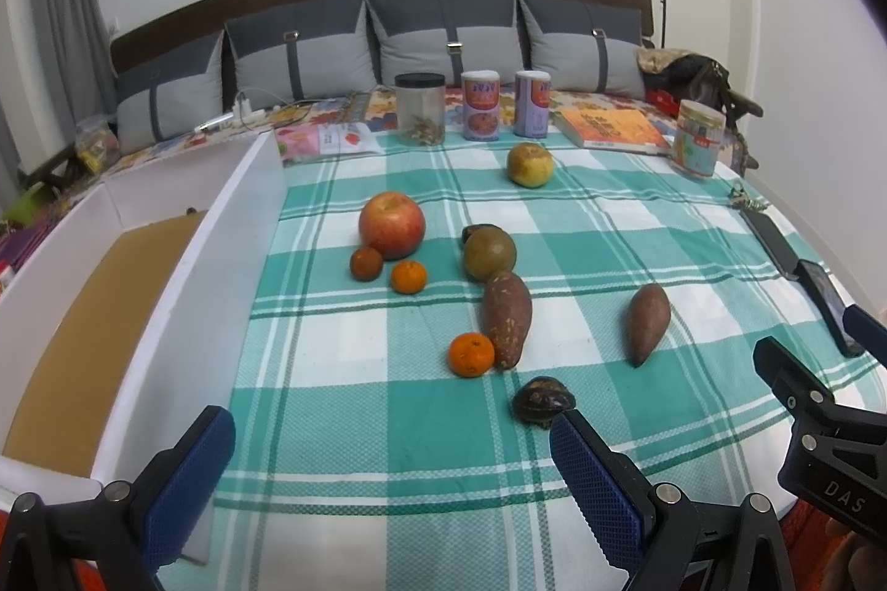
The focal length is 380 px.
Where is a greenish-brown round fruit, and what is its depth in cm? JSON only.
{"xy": [489, 253], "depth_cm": 31.0}
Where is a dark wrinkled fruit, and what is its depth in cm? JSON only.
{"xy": [544, 400], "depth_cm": 21.6}
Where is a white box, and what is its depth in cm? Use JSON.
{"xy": [193, 289], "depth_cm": 23.4}
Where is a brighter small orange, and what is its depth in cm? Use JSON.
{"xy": [408, 277], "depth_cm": 32.6}
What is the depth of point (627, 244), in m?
0.359
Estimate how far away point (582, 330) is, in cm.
28.4
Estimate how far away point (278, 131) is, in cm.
61.2
